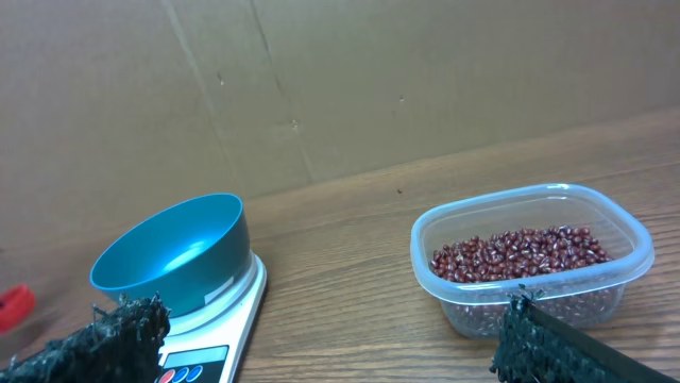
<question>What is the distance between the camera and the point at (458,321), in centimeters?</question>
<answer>26.6 centimeters from the camera.</answer>
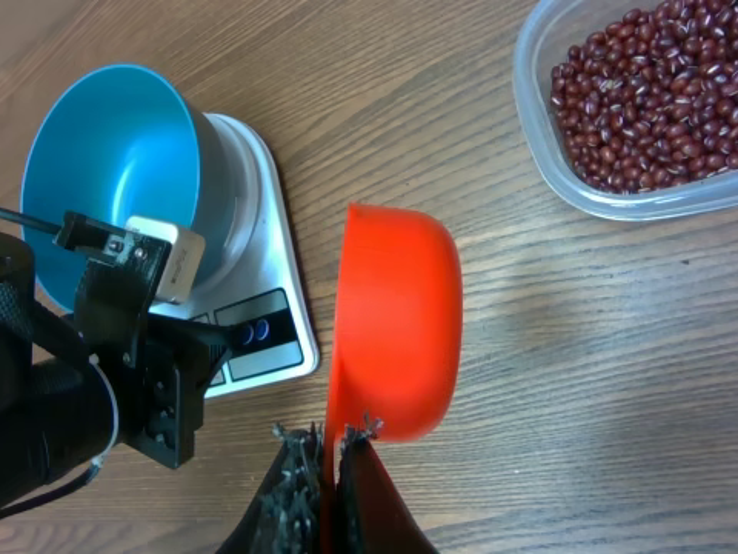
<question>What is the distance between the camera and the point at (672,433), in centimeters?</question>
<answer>26.2 centimeters from the camera.</answer>
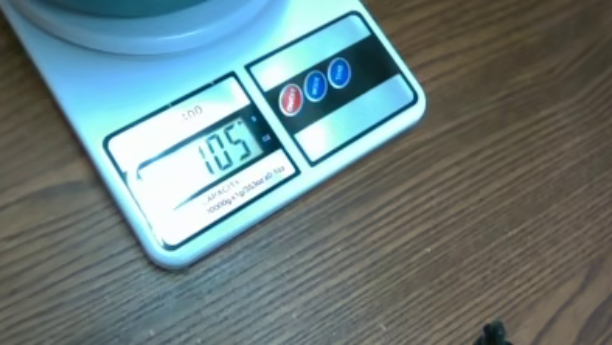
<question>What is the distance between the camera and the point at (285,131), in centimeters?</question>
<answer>22.7 centimeters from the camera.</answer>
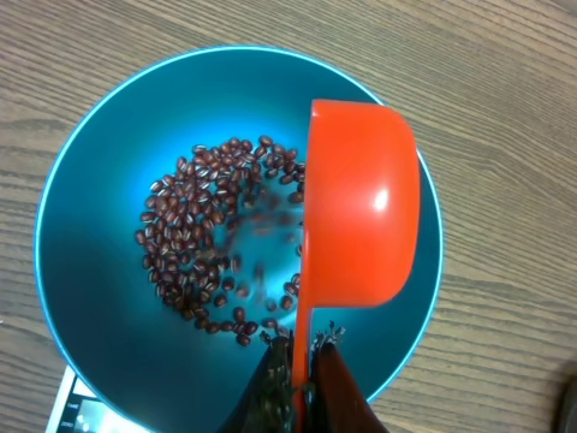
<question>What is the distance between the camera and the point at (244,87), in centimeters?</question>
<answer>19.0 centimeters from the camera.</answer>
